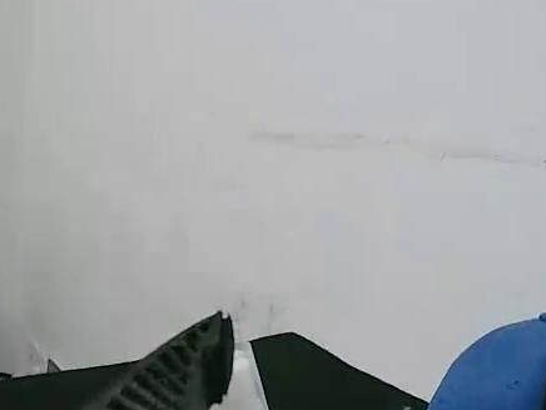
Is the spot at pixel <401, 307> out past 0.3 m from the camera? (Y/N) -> Y
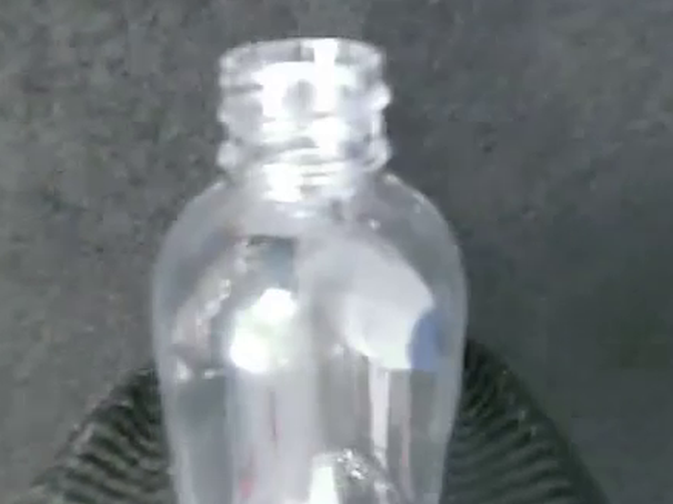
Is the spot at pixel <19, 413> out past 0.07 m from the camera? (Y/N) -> Y
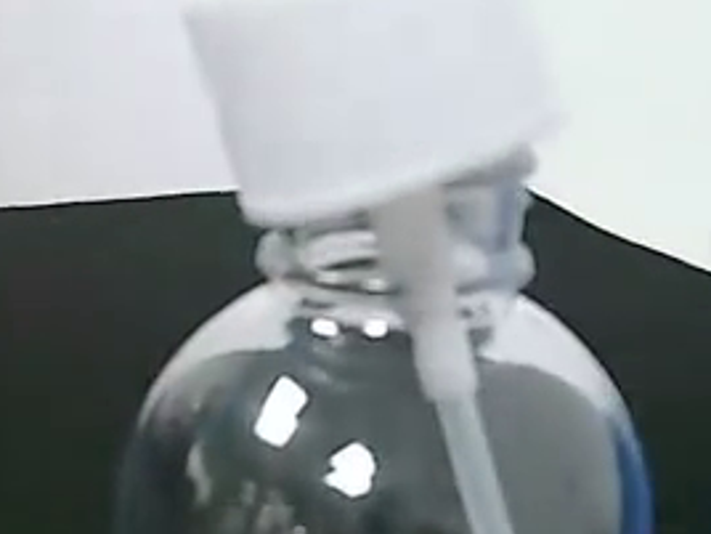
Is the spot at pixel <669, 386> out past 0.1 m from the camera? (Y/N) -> Y
